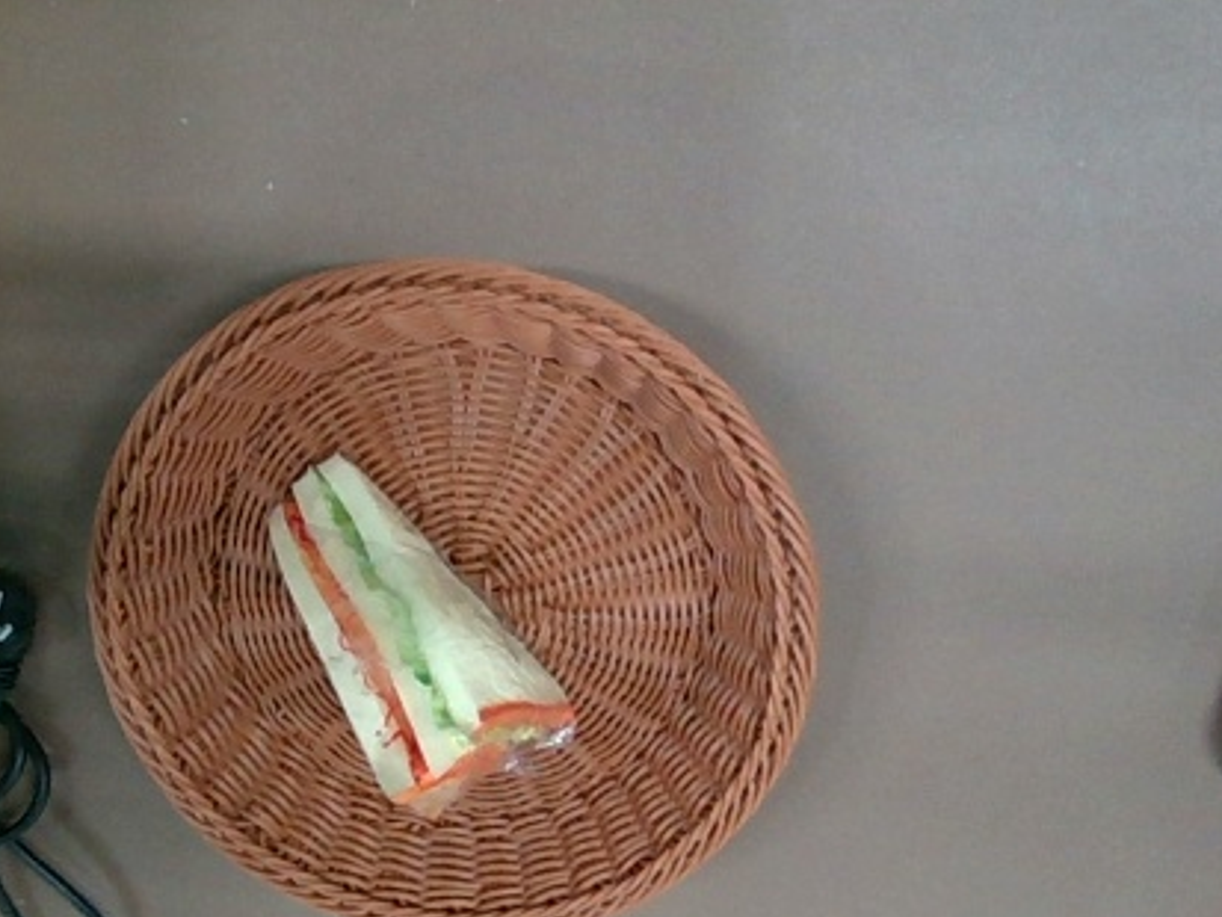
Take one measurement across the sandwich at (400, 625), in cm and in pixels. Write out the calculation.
True span ≈ 6.4 cm
Edge pixels: (327, 667), (469, 587)
Span in pixels = sqrt((469 - 327)^2 + (667 - 587)^2) = 163 px
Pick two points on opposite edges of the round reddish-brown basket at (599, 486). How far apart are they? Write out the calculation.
True span ≈ 29.2 cm
Edge pixels: (91, 569), (814, 630)
Span in pixels = sqrt((814 - 91)^2 + (630 - 569)^2) = 726 px
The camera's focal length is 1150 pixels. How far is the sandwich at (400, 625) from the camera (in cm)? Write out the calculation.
Distance = focal length * true span / span in pixels = 1150 * 6.4 / 163 = 45.2 cm
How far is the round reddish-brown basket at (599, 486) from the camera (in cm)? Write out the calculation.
Distance = focal length * true span / span in pixels = 1150 * 29.2 / 726 = 46.3 cm
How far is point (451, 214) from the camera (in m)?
0.464
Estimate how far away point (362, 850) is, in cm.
51.6
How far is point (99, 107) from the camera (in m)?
0.466
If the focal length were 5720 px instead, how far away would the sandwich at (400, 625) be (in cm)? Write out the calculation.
Distance = focal length * true span / span in pixels = 5720 * 6.4 / 163 = 224.6 cm
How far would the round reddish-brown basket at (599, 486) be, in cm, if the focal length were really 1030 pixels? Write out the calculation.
Distance = focal length * true span / span in pixels = 1030 * 29.2 / 726 = 41.4 cm
